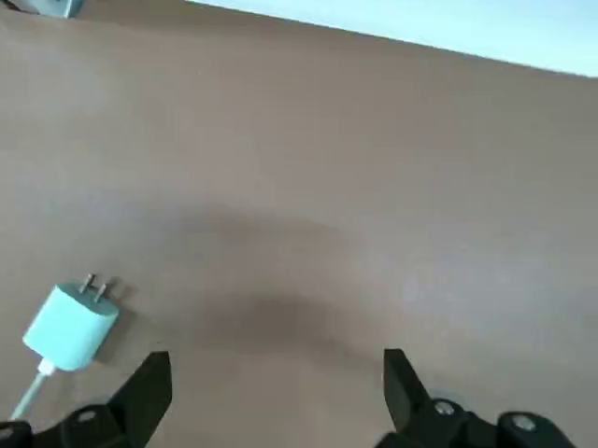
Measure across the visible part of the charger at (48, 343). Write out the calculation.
True size ≈ 4.3 cm
Opposite edges: (27, 331), (84, 366)
Apparent size = √((84 - 27)² + (366 - 331)²) = 67 px
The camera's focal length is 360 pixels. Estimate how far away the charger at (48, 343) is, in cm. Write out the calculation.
Distance = focal length × true size / apparent size = 360 × 4.3 / 67 = 23.1 cm
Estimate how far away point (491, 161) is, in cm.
24.7
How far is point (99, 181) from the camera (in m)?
0.270
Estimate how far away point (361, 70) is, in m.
0.260
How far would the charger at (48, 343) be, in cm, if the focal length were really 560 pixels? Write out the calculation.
Distance = focal length × true size / apparent size = 560 × 4.3 / 67 = 35.9 cm
